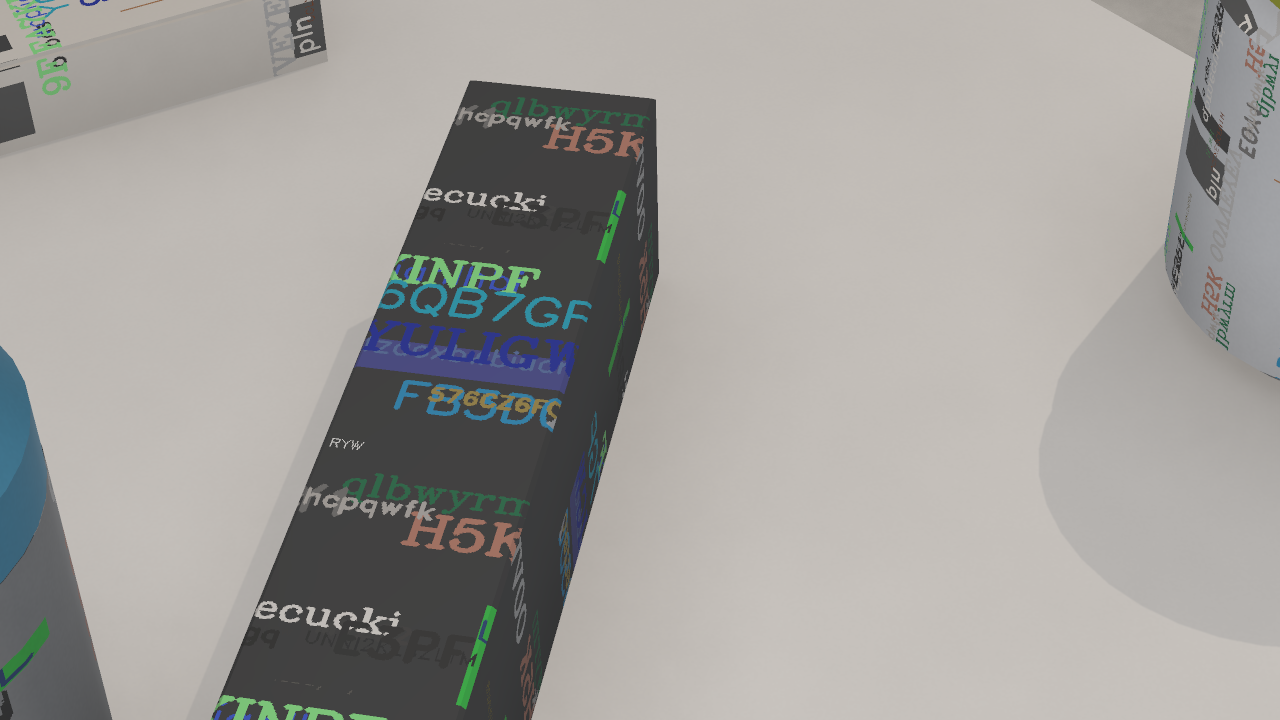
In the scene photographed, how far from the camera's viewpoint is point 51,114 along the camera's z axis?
556mm

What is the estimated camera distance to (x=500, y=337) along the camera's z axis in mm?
440

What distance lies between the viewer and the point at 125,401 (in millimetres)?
498

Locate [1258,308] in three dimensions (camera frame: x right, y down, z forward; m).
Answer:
(0.120, -0.010, 0.481)

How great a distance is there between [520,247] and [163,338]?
0.310 ft

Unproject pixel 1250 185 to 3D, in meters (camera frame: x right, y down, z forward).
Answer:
(0.115, -0.033, 0.467)

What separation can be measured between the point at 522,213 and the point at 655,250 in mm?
55

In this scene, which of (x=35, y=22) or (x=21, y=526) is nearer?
(x=21, y=526)

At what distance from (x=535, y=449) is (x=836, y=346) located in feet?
0.35

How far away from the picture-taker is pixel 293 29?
571 mm

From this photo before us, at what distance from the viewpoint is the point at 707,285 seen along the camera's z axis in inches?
20.48

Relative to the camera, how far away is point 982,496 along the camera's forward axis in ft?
1.55

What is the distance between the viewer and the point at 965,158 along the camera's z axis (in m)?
0.55

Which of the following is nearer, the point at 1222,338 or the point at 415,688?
the point at 415,688

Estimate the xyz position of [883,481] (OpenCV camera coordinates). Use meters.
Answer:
(0.047, 0.023, 0.477)

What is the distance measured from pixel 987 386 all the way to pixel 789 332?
42mm

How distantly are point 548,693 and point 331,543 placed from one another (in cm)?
5.8

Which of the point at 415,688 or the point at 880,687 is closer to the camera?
the point at 415,688

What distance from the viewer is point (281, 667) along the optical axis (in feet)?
1.26

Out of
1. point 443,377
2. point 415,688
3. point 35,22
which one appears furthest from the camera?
point 35,22

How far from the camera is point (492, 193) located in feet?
1.54

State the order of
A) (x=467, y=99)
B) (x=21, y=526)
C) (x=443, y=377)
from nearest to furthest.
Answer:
(x=21, y=526) → (x=443, y=377) → (x=467, y=99)

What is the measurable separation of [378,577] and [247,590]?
0.07 meters
